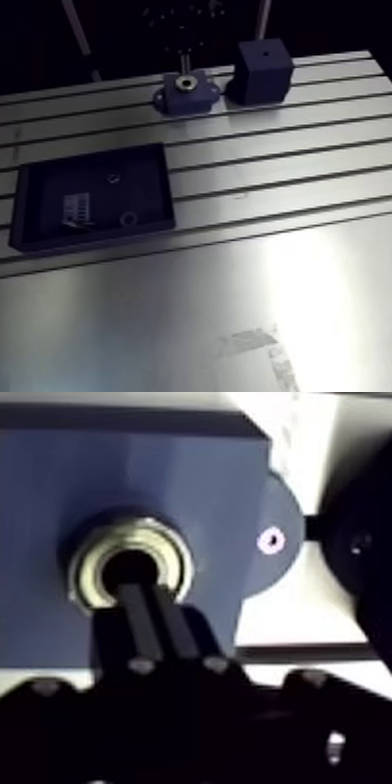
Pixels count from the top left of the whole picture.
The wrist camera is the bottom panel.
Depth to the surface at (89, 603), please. About 19.9 cm from the camera.
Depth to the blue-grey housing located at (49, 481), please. About 19.0 cm from the camera.
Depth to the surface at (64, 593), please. About 20.7 cm from the camera.
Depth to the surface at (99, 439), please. About 18.8 cm from the camera.
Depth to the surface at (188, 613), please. About 17.2 cm from the camera.
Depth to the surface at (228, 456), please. About 19.9 cm from the camera.
